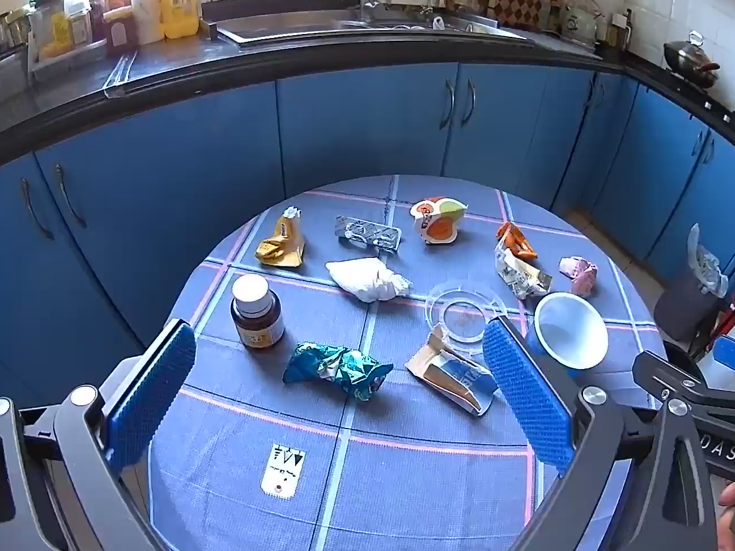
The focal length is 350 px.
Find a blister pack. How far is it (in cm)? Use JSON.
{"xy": [368, 231], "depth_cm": 38.7}
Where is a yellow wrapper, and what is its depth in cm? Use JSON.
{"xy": [281, 241], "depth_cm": 38.7}
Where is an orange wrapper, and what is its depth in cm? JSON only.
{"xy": [515, 238], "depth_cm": 40.5}
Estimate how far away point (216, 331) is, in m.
0.311
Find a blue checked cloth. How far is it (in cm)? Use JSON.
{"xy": [396, 475], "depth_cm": 21.6}
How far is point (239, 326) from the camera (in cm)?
27.6
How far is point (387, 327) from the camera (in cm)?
32.2
